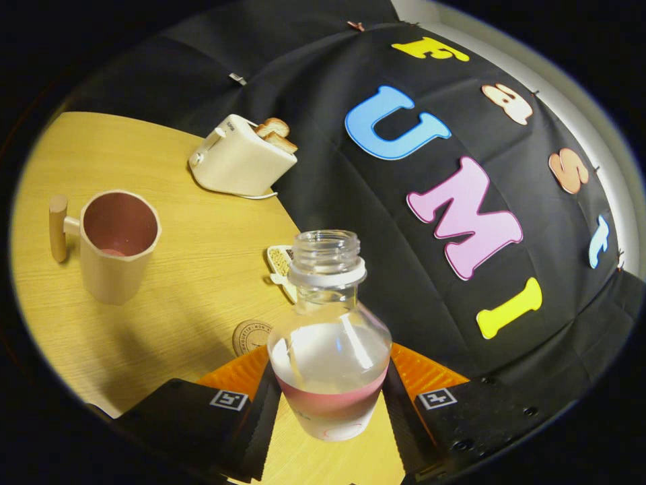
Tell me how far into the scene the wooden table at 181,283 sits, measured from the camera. 24.5 cm.
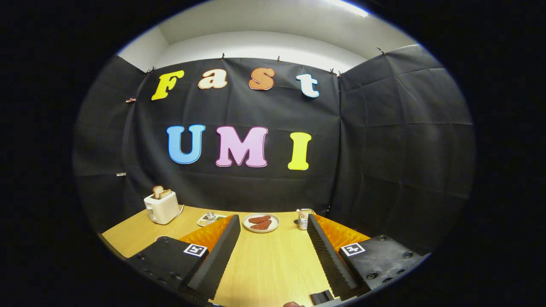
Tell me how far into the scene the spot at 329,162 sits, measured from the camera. 100.2 cm.
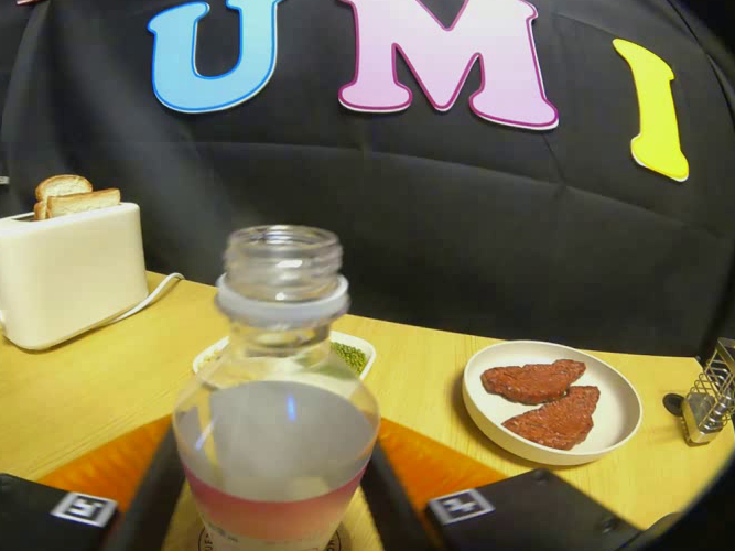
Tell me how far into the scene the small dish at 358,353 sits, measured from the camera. 37.6 cm.
